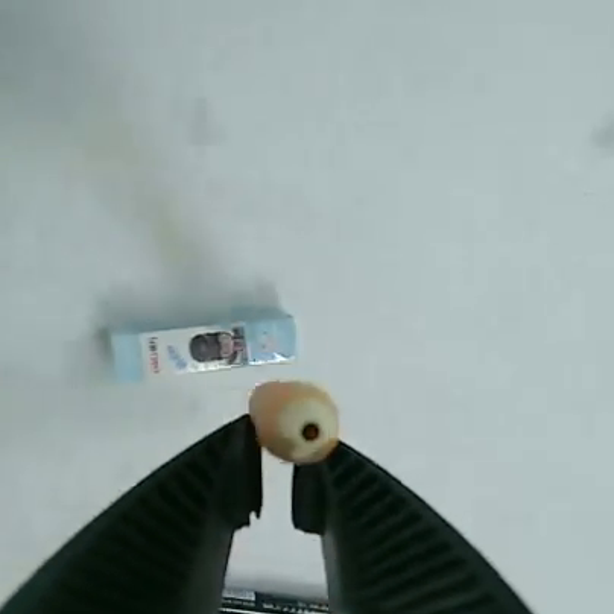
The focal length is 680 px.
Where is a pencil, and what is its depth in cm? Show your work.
Position in the image: (294, 418)
Endpoints: (253, 422), (338, 422)
Size in the image = 338 − 253 = 85 px
Physical size ≈ 1.6 cm
Distance = focal length × physical size / size in the image = 680 × 1.6 / 85 = 12.8 cm
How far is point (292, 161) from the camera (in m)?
0.24
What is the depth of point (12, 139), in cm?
22.5
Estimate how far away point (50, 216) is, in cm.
23.2
